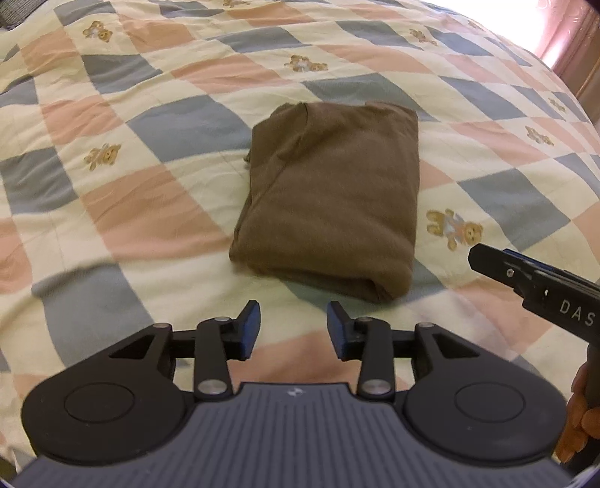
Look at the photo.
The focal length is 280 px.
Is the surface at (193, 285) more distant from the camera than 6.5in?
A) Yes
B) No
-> A) Yes
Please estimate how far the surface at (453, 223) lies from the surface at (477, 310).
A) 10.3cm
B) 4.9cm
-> A) 10.3cm
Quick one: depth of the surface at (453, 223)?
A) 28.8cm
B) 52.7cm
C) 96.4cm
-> A) 28.8cm
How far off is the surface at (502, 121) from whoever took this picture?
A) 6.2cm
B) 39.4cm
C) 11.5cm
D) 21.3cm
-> B) 39.4cm
